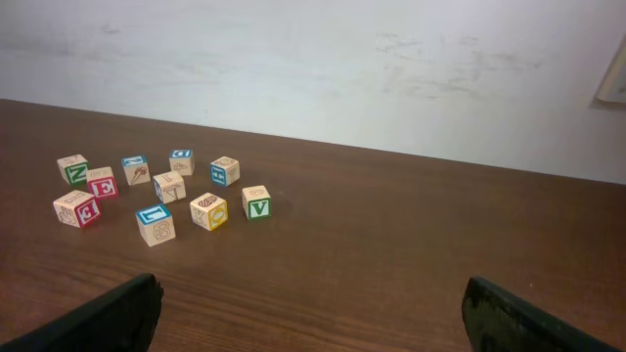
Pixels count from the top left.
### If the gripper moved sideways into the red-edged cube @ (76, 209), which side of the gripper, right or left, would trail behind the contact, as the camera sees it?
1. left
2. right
2

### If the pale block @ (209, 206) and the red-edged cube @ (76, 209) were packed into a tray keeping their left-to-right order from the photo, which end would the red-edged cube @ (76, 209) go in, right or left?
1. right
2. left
2

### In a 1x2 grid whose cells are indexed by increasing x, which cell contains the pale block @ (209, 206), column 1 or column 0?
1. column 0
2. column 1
1

